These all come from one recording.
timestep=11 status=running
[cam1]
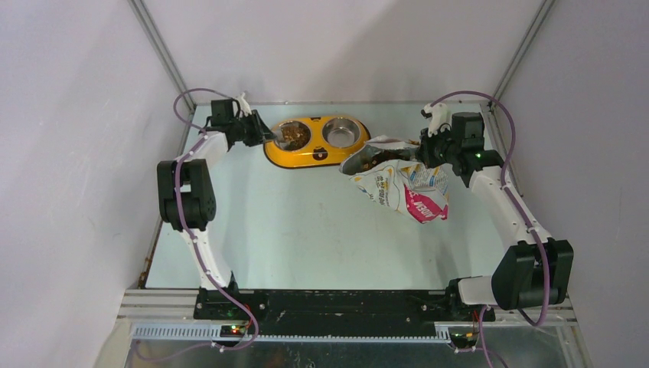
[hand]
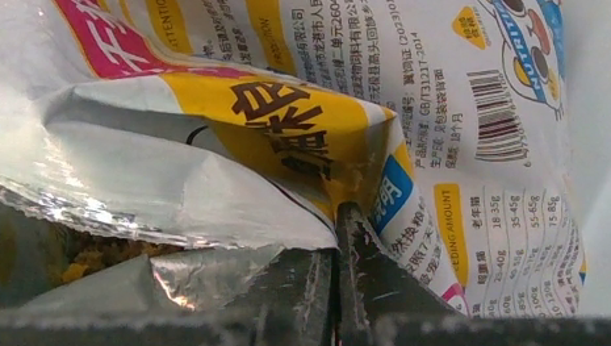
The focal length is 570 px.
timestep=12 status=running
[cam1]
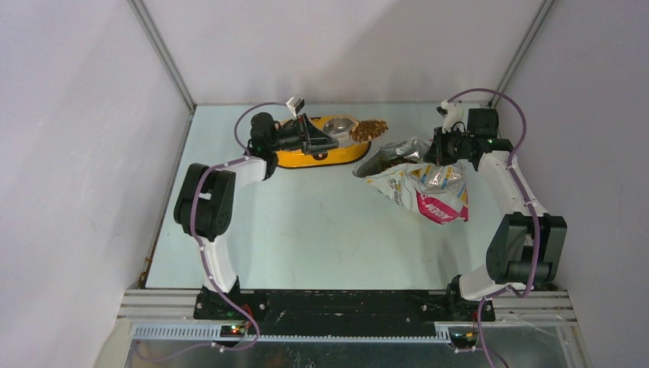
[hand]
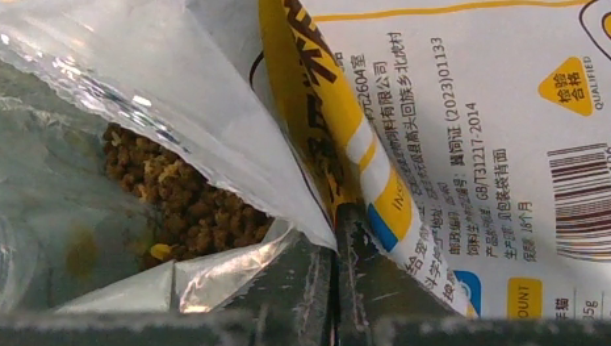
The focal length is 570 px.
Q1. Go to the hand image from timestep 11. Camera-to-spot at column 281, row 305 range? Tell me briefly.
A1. About 84 mm.

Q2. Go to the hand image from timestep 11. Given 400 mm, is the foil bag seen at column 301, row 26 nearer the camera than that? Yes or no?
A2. Yes.

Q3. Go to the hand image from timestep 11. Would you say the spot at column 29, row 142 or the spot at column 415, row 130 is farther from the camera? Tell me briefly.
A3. Looks like the spot at column 415, row 130.

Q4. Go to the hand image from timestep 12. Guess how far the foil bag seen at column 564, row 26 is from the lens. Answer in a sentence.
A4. It's roughly 140 mm from the lens.

